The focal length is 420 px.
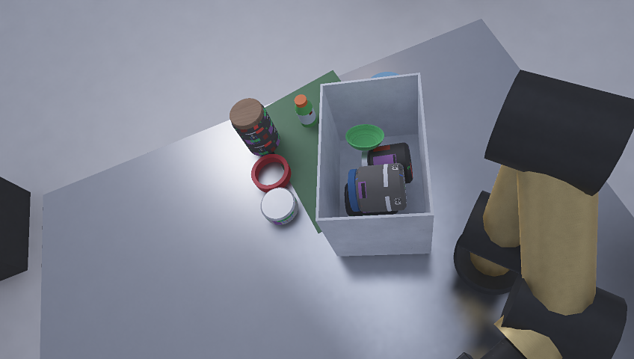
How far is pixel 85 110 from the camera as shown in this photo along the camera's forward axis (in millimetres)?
2287

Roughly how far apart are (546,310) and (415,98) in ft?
1.66

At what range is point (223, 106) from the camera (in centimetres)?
208.6

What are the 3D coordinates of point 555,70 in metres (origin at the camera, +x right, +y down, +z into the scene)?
(1.003, -0.458, 1.779)

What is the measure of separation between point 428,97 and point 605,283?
0.55 m

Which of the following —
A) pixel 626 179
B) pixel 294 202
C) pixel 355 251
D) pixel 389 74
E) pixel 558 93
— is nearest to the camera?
pixel 558 93

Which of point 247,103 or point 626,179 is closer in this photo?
point 247,103

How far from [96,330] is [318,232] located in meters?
0.56

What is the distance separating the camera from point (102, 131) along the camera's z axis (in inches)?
86.21

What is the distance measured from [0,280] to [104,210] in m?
1.21

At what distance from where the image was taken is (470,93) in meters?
1.04

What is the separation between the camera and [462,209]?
91.7 cm

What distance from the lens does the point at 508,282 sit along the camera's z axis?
2.627 ft

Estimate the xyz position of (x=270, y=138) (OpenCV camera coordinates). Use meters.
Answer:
(-0.115, -0.100, 1.041)

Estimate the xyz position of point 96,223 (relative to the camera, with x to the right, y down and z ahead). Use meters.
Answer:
(-0.581, 0.115, 1.111)

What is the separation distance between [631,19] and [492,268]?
169.3 centimetres

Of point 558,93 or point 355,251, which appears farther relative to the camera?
point 355,251

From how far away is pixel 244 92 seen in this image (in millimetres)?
2099

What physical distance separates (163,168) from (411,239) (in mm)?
699

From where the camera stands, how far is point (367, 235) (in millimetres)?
800

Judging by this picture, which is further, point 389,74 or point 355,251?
point 389,74

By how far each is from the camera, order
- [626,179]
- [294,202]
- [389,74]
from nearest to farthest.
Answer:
[294,202] < [389,74] < [626,179]

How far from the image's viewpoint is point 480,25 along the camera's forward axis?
1128 millimetres
